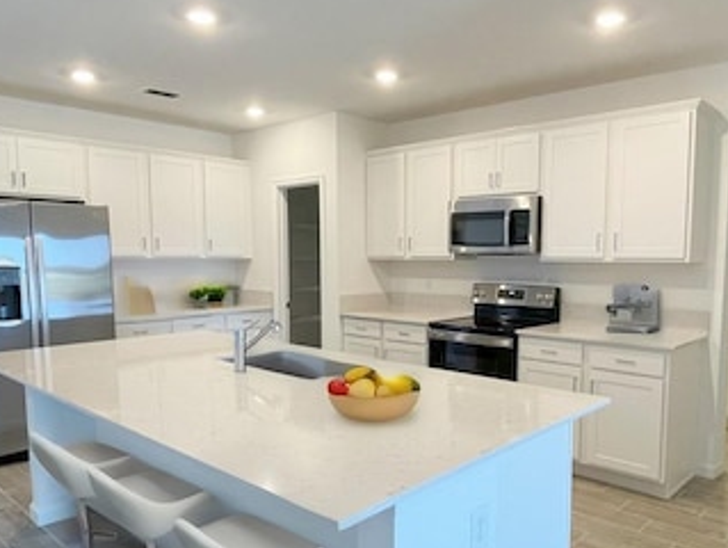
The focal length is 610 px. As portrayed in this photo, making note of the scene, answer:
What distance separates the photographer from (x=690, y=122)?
3448mm

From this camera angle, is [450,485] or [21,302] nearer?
[450,485]

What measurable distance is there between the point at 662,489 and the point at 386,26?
299cm

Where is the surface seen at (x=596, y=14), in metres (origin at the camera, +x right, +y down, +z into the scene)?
(1.14, -1.24, 2.94)

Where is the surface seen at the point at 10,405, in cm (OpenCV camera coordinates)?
(-233, 89, 428)

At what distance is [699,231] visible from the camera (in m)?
3.58

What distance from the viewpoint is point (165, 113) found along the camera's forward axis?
17.9 feet

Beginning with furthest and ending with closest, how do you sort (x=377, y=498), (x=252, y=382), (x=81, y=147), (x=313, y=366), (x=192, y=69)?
(x=81, y=147) > (x=192, y=69) > (x=313, y=366) > (x=252, y=382) > (x=377, y=498)

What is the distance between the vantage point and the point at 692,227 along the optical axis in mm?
3500

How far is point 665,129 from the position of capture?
3547mm

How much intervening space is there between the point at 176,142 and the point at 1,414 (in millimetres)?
2755

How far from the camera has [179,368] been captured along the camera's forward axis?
114 inches

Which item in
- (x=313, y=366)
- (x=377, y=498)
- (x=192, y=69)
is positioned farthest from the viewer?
(x=192, y=69)

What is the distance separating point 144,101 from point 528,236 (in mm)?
3156

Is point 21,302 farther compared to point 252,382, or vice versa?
point 21,302

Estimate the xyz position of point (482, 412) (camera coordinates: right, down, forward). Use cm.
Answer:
(41, 47, 200)

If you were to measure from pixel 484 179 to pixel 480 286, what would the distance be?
83 centimetres

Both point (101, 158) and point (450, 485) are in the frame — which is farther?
point (101, 158)

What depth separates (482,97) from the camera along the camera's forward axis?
4.60 m

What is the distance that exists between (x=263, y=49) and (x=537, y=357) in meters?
2.47

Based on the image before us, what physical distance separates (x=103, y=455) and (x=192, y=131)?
4021mm

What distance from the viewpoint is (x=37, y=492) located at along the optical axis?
334cm

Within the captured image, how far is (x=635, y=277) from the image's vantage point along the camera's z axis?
4023 millimetres
